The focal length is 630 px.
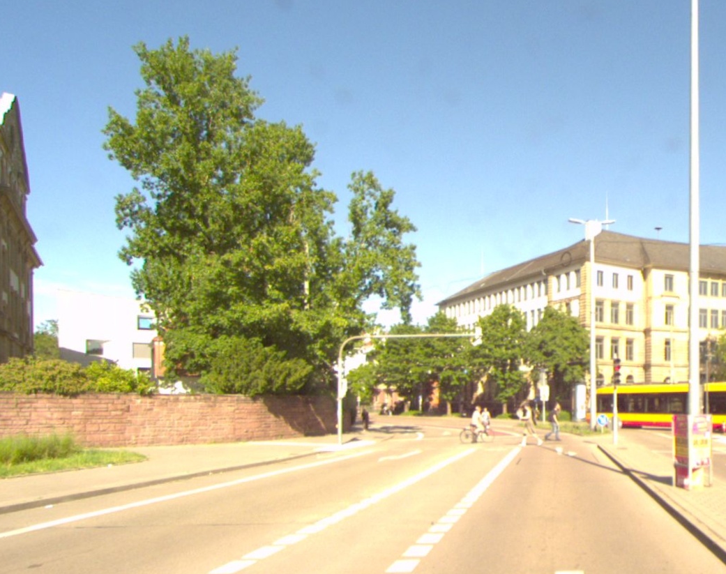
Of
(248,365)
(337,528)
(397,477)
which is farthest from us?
(248,365)

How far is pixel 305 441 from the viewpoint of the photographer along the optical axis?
33.6 meters

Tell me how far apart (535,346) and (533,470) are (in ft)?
172

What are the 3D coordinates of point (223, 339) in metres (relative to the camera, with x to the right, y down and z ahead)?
(-6.28, 2.75, 34.81)

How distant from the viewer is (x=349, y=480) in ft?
52.1

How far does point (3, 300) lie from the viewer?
4963 cm

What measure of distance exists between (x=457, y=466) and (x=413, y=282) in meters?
19.0

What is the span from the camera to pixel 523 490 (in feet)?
40.3

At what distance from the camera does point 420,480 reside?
15.1 metres

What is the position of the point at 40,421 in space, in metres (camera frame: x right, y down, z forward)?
(-11.18, 5.18, 27.24)

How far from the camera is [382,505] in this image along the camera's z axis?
11.4m

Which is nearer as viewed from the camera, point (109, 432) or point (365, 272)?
point (109, 432)

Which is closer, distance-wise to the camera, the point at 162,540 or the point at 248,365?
the point at 162,540

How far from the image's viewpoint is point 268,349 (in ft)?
113

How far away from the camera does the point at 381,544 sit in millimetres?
7975

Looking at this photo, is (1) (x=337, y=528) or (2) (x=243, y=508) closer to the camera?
(1) (x=337, y=528)

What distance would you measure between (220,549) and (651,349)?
7435cm

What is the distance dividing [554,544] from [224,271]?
29210 mm

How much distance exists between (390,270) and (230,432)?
38.6 feet

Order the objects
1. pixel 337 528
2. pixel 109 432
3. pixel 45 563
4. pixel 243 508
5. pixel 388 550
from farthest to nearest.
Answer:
pixel 109 432 → pixel 243 508 → pixel 337 528 → pixel 45 563 → pixel 388 550

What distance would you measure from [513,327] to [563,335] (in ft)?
41.6

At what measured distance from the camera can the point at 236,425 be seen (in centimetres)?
3273

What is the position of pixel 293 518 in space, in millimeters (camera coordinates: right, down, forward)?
(-1057, 3721, 10565)
